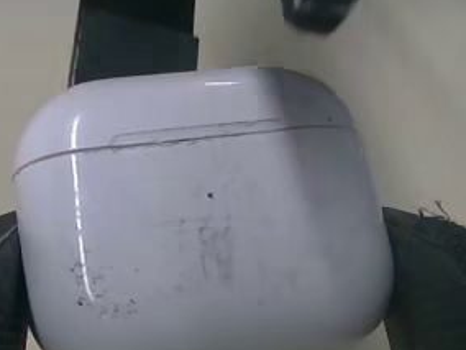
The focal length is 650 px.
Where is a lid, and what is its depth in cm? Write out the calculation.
Position in the image: (202, 104)
Edges: (24, 131), (328, 89)
Size in the image = sqrt((328 - 24)**2 + (131 - 89)**2) = 307 px
Real size ~ 4.4 cm
Depth = focal length * real size / size in the image = 650 * 4.4 / 307 = 9.3 cm
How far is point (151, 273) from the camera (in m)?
0.081
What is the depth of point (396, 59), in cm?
23.5
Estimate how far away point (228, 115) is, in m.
0.088
